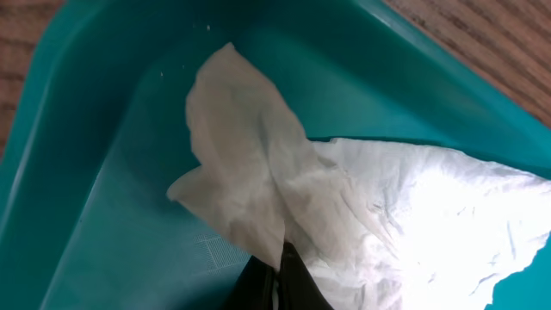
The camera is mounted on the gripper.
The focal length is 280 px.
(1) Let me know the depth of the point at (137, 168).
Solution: ~3 inches
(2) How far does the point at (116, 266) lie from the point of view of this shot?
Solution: ~4 inches
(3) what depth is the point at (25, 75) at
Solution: ~3 inches
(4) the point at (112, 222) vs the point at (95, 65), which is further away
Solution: The point at (112, 222)
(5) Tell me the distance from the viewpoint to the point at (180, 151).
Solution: ~3 inches
